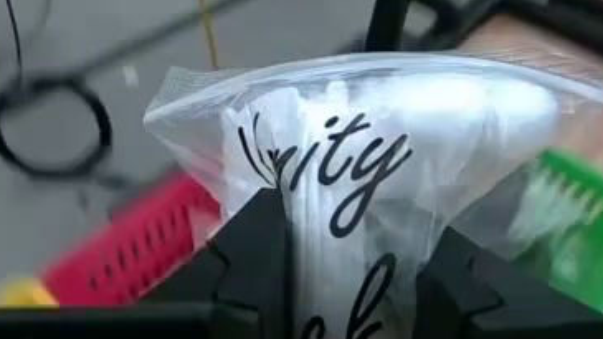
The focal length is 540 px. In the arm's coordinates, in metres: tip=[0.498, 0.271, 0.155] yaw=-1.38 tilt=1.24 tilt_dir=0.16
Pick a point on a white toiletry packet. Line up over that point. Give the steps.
White toiletry packet: pixel (370, 156)
Where the gripper would land: (324, 198)
Offset right in the picture ≈ 0.005 m
Offset up in the picture ≈ -0.007 m, after correcting for the viewing angle (in raw pixels, the point is above the landing spot)
Picture right, in the arm's axes = (cos(yaw), sin(yaw)) = (cos(-1.38), sin(-1.38)) = (0.190, -0.982)
Picture up, in the arm's axes = (-sin(yaw), cos(yaw)) = (0.982, 0.190)
Move = offset right × picture right + offset up × picture up = 0.005 × (0.190, -0.982) + (-0.007) × (0.982, 0.190) = (-0.006, -0.006) m
Goal = tip + move = (0.498, 0.271) + (-0.006, -0.006) = (0.492, 0.265) m
Length of the move = √((-0.006)² + (-0.006)²) = 0.008 m
Lined up before moving (within 0.02 m)? 0.008 < 0.02, so yes
